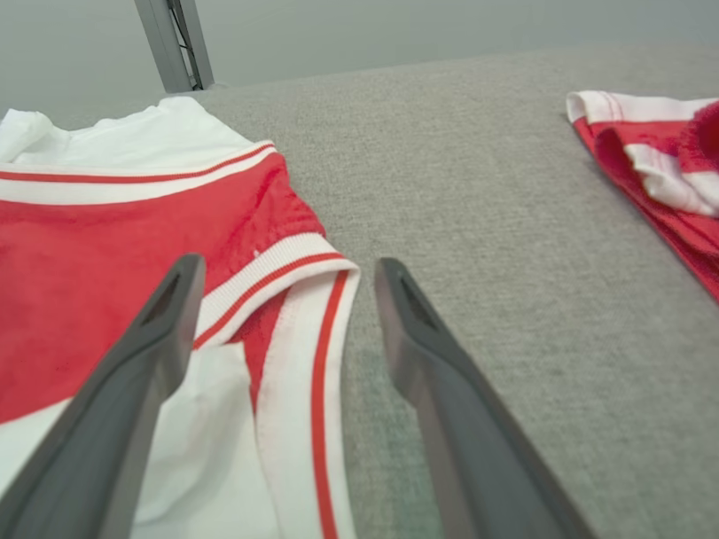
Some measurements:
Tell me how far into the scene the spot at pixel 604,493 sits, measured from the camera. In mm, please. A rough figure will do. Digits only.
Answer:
109
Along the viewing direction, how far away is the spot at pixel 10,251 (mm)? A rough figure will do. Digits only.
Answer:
145
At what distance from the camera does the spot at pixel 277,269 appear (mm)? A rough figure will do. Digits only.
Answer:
136
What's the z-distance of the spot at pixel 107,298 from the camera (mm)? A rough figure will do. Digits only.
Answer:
137
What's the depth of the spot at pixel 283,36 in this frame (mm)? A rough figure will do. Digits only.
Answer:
538
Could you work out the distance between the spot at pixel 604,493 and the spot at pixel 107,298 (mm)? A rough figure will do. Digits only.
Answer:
149
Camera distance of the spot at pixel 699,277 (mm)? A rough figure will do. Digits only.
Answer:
151
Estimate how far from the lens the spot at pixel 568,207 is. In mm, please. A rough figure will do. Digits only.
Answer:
176
